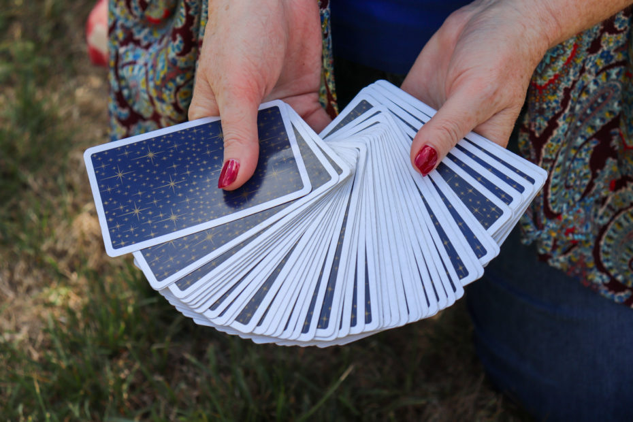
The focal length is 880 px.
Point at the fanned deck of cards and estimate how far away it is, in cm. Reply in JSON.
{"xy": [309, 220], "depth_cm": 48.4}
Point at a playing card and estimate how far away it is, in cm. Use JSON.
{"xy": [188, 181], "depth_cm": 49.6}
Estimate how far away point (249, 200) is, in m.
0.488
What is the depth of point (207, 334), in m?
0.645
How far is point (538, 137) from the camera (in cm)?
52.9
